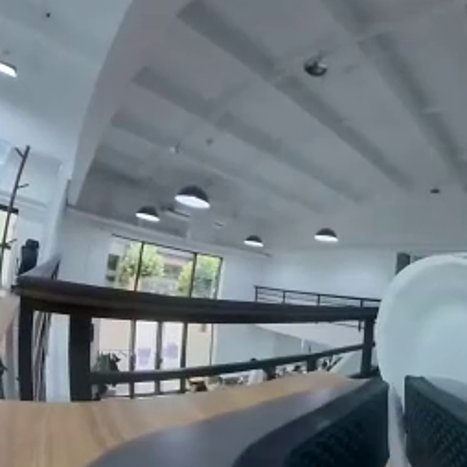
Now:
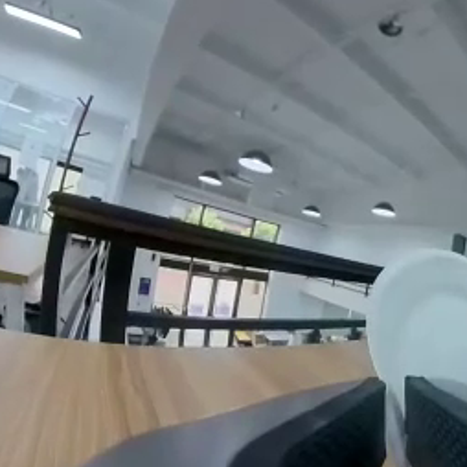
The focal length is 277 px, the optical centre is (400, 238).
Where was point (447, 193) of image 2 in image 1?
[387, 215]
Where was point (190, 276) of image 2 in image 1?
[134, 323]
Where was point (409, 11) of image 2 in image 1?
[334, 51]
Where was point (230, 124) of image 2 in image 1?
[166, 158]
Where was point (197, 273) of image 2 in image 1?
[142, 319]
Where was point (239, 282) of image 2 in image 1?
[185, 323]
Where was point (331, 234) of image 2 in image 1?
[276, 263]
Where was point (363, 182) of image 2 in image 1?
[303, 210]
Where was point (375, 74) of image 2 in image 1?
[308, 106]
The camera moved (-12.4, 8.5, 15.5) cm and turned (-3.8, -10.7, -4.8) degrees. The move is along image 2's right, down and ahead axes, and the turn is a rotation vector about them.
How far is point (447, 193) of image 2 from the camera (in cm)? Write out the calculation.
Match in image 1: (387, 215)
Lens distortion: small
Corrected for the turn = (387, 215) rotated by (3.8, 10.7, 4.8) degrees = (442, 197)
Parallax in x = 442 - 447 = -5 px, too small to triangulate
Estimated depth ≈ 672.2 cm
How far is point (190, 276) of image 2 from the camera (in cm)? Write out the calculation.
Match in image 1: (134, 323)
Lens distortion: too large to triangulate
Estimated depth ≈ 670.2 cm
